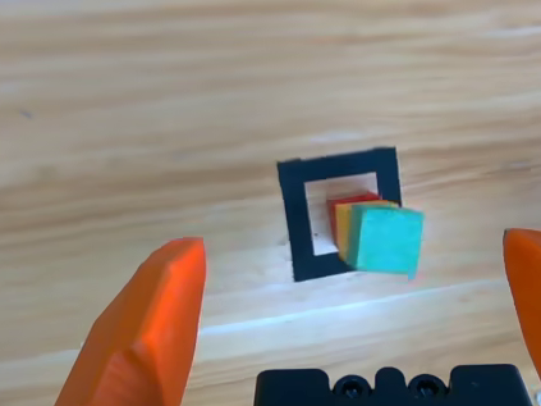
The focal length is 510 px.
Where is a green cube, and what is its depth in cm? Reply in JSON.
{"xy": [384, 233], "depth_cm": 31.4}
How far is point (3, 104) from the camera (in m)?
0.387
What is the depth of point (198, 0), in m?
0.396
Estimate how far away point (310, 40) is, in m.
0.410
